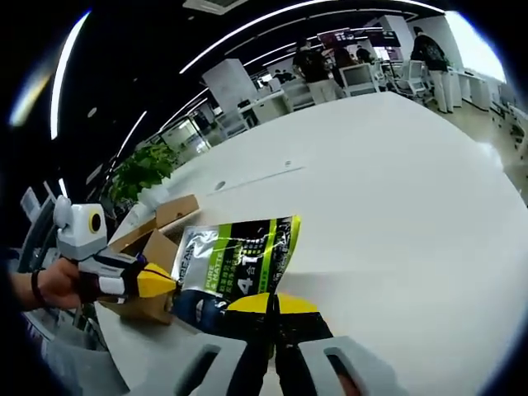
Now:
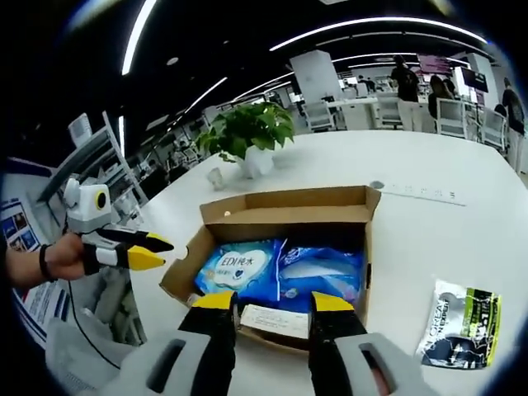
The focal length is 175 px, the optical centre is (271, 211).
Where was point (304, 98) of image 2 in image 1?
[222, 109]
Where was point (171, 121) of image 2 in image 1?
[106, 169]
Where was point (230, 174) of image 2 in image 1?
[143, 212]
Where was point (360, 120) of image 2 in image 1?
[272, 115]
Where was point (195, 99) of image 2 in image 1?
[123, 140]
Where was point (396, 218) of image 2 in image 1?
[220, 210]
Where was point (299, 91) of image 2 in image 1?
[217, 104]
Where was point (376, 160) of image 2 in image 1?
[235, 160]
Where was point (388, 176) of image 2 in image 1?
[235, 173]
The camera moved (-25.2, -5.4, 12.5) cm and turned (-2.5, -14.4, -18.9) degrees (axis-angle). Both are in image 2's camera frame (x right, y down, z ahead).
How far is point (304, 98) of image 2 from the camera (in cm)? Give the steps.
Same point in image 1: (222, 109)
Lens distortion: too large to triangulate
Depth ≈ 448.2 cm
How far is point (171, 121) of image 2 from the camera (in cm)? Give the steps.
Same point in image 1: (106, 169)
Lens distortion: too large to triangulate
Depth ≈ 461.1 cm
